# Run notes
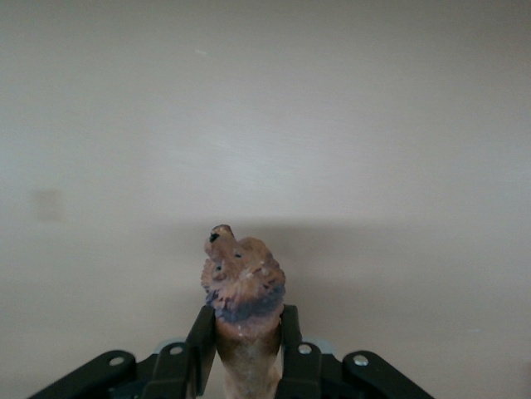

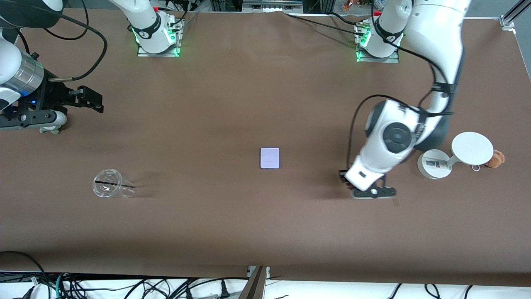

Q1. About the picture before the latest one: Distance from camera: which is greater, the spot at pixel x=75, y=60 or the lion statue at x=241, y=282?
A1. The spot at pixel x=75, y=60.

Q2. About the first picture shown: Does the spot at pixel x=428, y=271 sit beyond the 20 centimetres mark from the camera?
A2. Yes.

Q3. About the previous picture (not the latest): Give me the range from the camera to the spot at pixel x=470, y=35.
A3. 27.8 centimetres.

